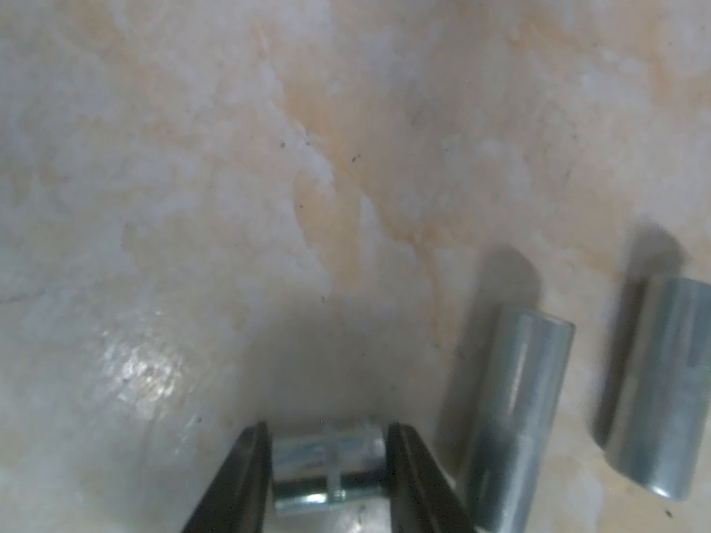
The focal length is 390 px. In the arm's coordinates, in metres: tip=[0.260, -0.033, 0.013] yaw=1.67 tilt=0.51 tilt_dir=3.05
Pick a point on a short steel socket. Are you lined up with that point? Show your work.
Short steel socket: pixel (326, 471)
Spot straight below the gripper: (339, 444)
Error right in the picture ≈ -0.003 m
Error up in the picture ≈ -0.002 m
Picture right, in the arm's axes = (cos(yaw), sin(yaw)) = (cos(1.67), sin(1.67)) = (-0.099, 0.995)
Picture up, in the arm's axes = (-sin(yaw), cos(yaw)) = (-0.995, -0.099)
Move = error right * picture right + error up * picture up = -0.003 * (-0.099, 0.995) + (-0.002) * (-0.995, -0.099) = (0.002, -0.003) m
Target = tip + move = (0.260, -0.033) + (0.002, -0.003) = (0.262, -0.036) m
Distance to move = sqrt(0.002^2 + (-0.003)^2) = 0.004 m
Lined up (within 0.02 m)? 0.004 < 0.02, so yes
